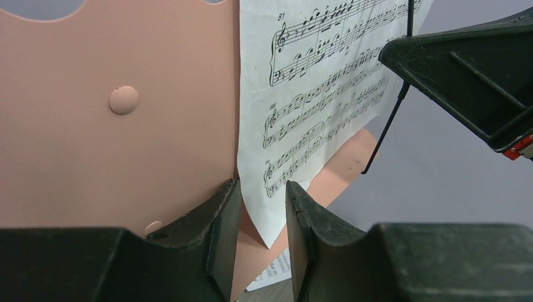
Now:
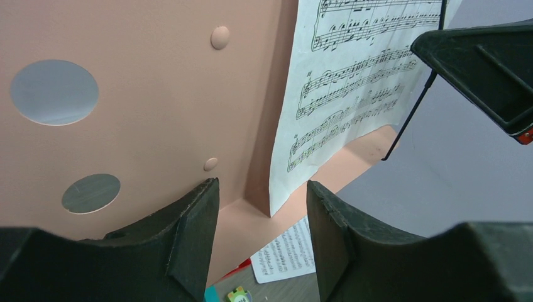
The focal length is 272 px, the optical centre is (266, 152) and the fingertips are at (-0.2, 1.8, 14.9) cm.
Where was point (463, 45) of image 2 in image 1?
[435, 53]
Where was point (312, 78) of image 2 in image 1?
[277, 108]
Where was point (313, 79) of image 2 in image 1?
[279, 109]
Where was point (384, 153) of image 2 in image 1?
[363, 166]
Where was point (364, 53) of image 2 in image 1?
[339, 64]
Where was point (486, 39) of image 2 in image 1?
[460, 45]
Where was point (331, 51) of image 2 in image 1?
[300, 77]
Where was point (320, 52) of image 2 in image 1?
[285, 83]
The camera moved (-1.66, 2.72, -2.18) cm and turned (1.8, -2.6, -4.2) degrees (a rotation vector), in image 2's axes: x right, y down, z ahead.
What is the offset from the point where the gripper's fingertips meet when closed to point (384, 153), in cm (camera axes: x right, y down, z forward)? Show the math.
Same point in image 1: (363, 166)
Lens distortion: small
With the camera's turn undone = (363, 166) rotated by (-1.8, 2.6, 4.2) degrees = (376, 183)
Disparity in y = 183 - 153 = 30 px
Pixels from centre = 183 - 152 = 31 px
Depth = (focal length · move down - pixels from centre · move ahead) / disparity = (272 · 2.72 - 31 · (-2.18)) / 30 = (739.84 - (-67.58)) / 30 = 807.42 / 30 = 26.9 cm
Right of the camera = (x - centre x) · depth / focal length = (384 - 266) · 26.9 / 272 = 11.7 cm
Down from the camera = (y - centre y) · depth / focal length = (153 - 152) · 26.9 / 272 = 0.1 cm
Offset = (right, down, depth) - fingertips = (11.7, 0.1, 26.9) - (-0.2, 1.8, 14.9) = (11.9, -1.7, 12.0) cm
Between the fingers? no
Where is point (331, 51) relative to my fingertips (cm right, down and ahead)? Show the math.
Same point in image 1: (300, 77)
Lens distortion: small
With the camera's turn undone = (300, 77) rotated by (-1.8, 2.6, 4.2) degrees = (317, 89)
Disparity in y = 89 - 51 = 38 px
Pixels from centre = 89 - 152 = -63 px
Depth = (focal length · move down - pixels from centre · move ahead) / disparity = (272 · 2.72 - (-63) · (-2.18)) / 38 = (739.84 - 137.34) / 38 = 602.5 / 38 = 15.9 cm
Right of the camera = (x - centre x) · depth / focal length = (331 - 266) · 15.9 / 272 = 3.8 cm
Down from the camera = (y - centre y) · depth / focal length = (51 - 152) · 15.9 / 272 = -5.9 cm
Offset = (right, down, depth) - fingertips = (3.8, -5.9, 15.9) - (-0.2, 1.8, 14.9) = (4.0, -7.7, 1.0) cm
Between the fingers? no
